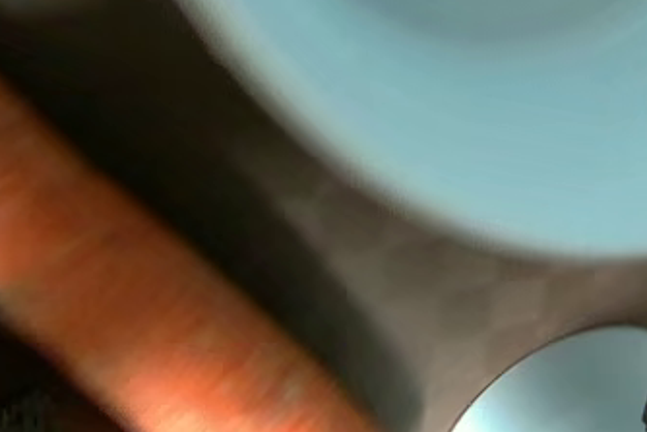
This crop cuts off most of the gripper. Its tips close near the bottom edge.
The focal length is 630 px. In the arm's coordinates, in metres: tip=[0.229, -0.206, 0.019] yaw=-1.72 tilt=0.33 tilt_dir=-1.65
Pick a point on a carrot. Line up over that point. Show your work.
Carrot: pixel (95, 281)
Where the gripper would land: (324, 372)
Error right in the image ≈ -0.033 m
Error up in the image ≈ 0.023 m
Image right, in the arm's axes = (cos(yaw), sin(yaw)) = (cos(-1.72), sin(-1.72)) = (-0.149, -0.989)
Image up, in the arm's axes = (-sin(yaw), cos(yaw)) = (0.989, -0.149)
Move = error right * image right + error up * image up = -0.033 * (-0.149, -0.989) + 0.023 * (0.989, -0.149) = (0.028, 0.029) m
Target = tip + move = (0.229, -0.206) + (0.028, 0.029) = (0.257, -0.177) m
Distance to move = sqrt(0.028^2 + 0.029^2) = 0.040 m
Lined up before moving (within 0.02 m)? 0.040 >= 0.02, so no
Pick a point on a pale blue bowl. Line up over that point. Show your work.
Pale blue bowl: pixel (607, 43)
Where the gripper would land: (324, 372)
Error right in the image ≈ 0.054 m
Error up in the image ≈ 0.050 m
Image right, in the arm's axes = (cos(yaw), sin(yaw)) = (cos(-1.72), sin(-1.72)) = (-0.149, -0.989)
Image up, in the arm's axes = (-sin(yaw), cos(yaw)) = (0.989, -0.149)
Move = error right * image right + error up * image up = 0.054 * (-0.149, -0.989) + 0.050 * (0.989, -0.149) = (0.041, -0.061) m
Target = tip + move = (0.229, -0.206) + (0.041, -0.061) = (0.270, -0.267) m
Distance to move = sqrt(0.041^2 + (-0.061)^2) = 0.073 m
Lined up before moving (within 0.02 m)? 0.073 >= 0.02, so no
